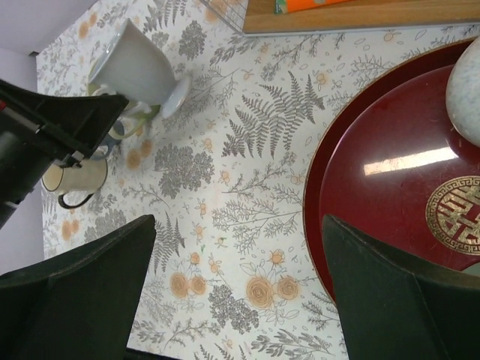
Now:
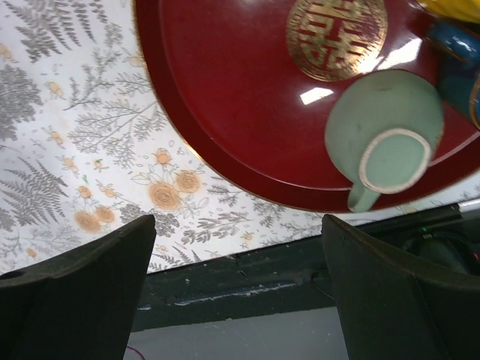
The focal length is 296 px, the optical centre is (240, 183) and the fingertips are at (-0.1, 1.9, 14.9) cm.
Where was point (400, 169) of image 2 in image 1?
out of view
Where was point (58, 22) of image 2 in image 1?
[255, 140]
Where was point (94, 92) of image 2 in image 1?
[251, 189]
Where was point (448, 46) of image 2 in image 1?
out of view
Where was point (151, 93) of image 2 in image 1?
[295, 205]
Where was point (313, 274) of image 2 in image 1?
out of view
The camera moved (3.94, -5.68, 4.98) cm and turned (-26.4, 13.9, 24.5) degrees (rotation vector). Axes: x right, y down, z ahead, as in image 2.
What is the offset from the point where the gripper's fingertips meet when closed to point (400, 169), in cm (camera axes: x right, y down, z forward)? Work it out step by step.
Match in image 1: out of view, so can't triangulate
Estimated depth ≈ 19.8 cm
Right of the camera ≈ 10.9 cm
Down from the camera ≈ -0.9 cm
Offset = (right, down, depth) − fingertips = (10.9, -0.9, 19.8) − (-0.1, 1.9, 14.9) = (11.0, -2.8, 4.9) cm
If I closed now, would that point be between the fingertips? no
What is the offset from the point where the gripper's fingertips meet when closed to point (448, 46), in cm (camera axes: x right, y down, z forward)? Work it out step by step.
Match in image 1: out of view, so can't triangulate
Estimated depth ≈ 17.3 cm
Right of the camera ≈ 12.4 cm
Down from the camera ≈ -8.1 cm
Offset = (right, down, depth) − fingertips = (12.4, -8.1, 17.3) − (-0.1, 1.9, 14.9) = (12.5, -10.0, 2.4) cm
If I closed now, would that point be between the fingertips? no
